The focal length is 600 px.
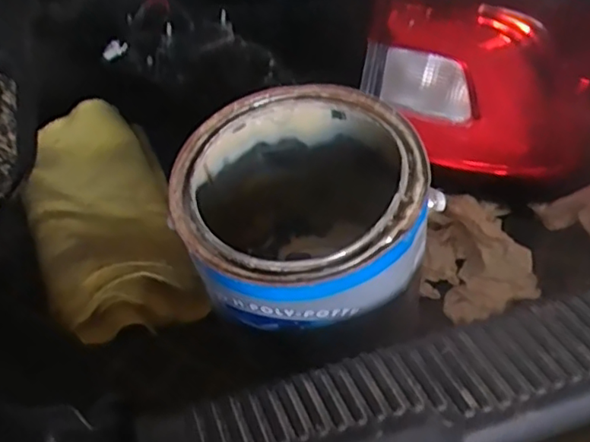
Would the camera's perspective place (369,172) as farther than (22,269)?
Yes

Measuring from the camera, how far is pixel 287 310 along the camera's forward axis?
346mm

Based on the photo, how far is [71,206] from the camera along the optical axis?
1.854ft

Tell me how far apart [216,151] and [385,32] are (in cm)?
17.8

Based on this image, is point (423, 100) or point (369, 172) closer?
point (369, 172)

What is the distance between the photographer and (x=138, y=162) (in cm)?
61.6

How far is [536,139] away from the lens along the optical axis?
52.2cm

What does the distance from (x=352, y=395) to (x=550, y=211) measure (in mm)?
332

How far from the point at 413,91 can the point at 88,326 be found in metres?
0.35

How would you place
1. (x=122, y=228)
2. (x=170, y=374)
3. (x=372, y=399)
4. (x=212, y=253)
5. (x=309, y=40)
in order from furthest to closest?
(x=309, y=40) > (x=122, y=228) > (x=170, y=374) > (x=212, y=253) > (x=372, y=399)

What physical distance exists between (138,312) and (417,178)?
0.762 ft

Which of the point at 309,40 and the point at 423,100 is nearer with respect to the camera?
the point at 423,100

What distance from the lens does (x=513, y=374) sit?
298 millimetres

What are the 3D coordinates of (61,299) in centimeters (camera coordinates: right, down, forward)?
(-17.0, 5.7, 43.8)

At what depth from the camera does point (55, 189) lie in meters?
0.57

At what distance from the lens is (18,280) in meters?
0.42

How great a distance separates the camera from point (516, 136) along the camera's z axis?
0.52 metres

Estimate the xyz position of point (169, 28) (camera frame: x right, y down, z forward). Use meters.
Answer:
(-0.134, -0.206, 0.646)

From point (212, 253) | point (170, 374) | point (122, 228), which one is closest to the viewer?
point (212, 253)

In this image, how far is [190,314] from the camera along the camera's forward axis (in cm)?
47.5

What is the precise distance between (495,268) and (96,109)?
1.412 ft

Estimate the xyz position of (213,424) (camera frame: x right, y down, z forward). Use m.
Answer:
(-0.040, 0.100, 0.297)

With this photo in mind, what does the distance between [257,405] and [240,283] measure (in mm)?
68
